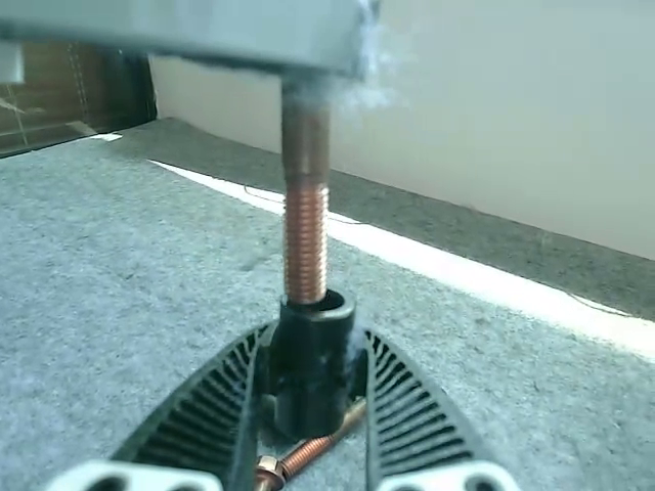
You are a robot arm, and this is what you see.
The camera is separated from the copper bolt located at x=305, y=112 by 9 cm.
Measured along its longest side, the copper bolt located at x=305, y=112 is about 5 cm.
